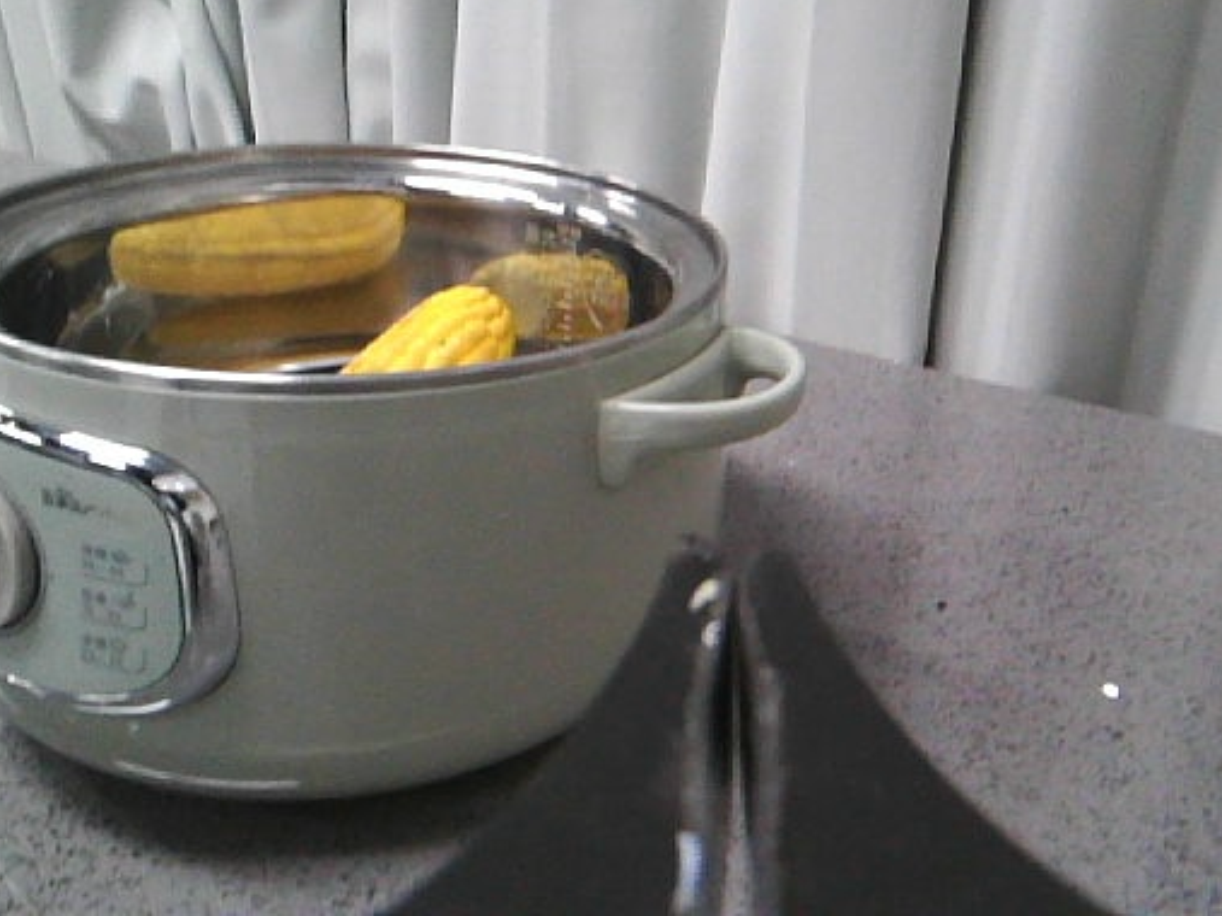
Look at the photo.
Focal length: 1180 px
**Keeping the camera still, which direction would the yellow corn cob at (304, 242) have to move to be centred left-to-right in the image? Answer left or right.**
right

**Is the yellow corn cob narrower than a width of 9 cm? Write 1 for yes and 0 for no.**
1

